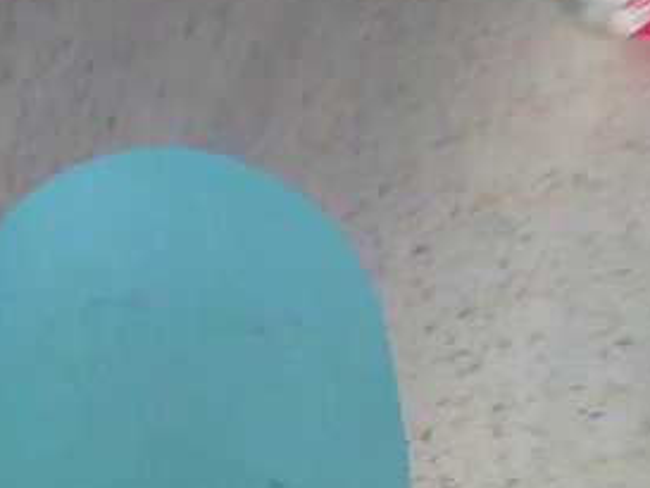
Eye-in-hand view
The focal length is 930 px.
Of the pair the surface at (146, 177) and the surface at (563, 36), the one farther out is the surface at (563, 36).
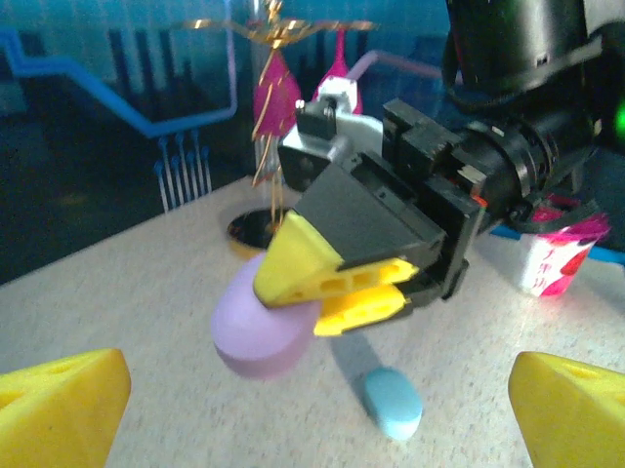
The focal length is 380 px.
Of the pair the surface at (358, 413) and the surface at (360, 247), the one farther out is the surface at (358, 413).
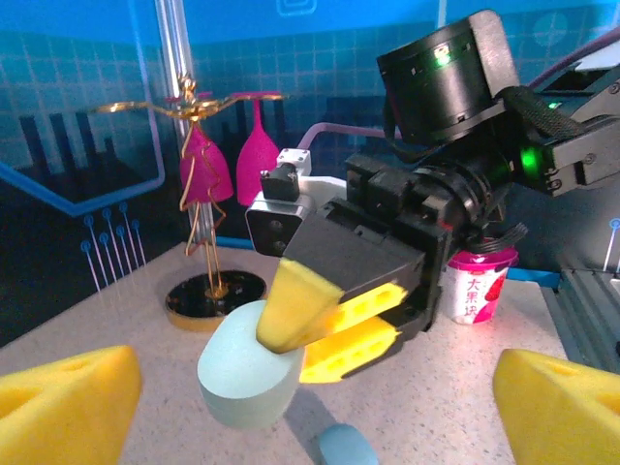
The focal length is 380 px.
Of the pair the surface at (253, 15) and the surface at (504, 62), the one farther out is the surface at (253, 15).
